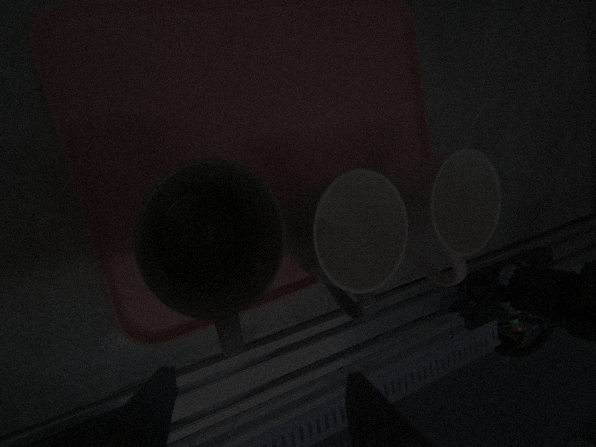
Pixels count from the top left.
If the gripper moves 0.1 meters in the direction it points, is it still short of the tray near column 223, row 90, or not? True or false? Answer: true
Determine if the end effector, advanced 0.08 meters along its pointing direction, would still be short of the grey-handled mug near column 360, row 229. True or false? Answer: true
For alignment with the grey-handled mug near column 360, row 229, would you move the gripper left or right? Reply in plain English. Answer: To bring the tool in line with the grey-handled mug near column 360, row 229, nudge it right.
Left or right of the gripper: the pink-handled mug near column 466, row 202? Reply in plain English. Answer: To grasp the pink-handled mug near column 466, row 202, the jaws have to slide right.
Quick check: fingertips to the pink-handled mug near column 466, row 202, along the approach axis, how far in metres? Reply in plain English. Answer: Ignoring sideways offset, the pink-handled mug near column 466, row 202 is ahead of the fingertips along the gripper's pointing direction by 0.167 meters.
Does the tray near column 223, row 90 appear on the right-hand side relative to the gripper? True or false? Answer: false
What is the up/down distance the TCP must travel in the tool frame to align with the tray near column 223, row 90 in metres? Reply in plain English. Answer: The up/down move of the end effector in its own frame that lines it up with the tray near column 223, row 90 is 0.093 meters up.
